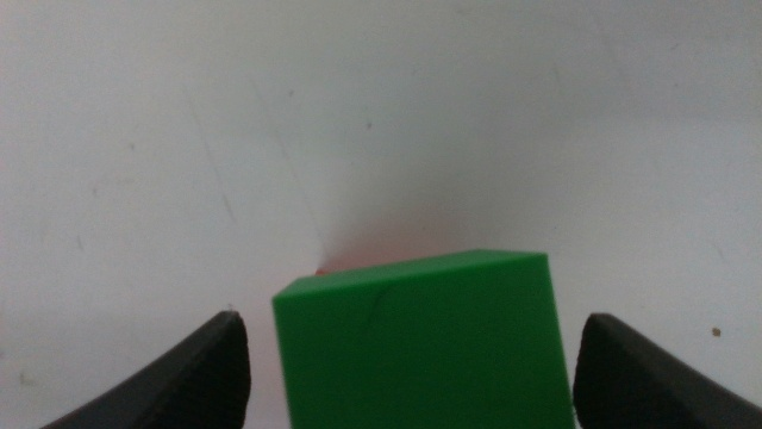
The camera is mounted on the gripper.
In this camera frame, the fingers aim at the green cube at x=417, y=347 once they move up.
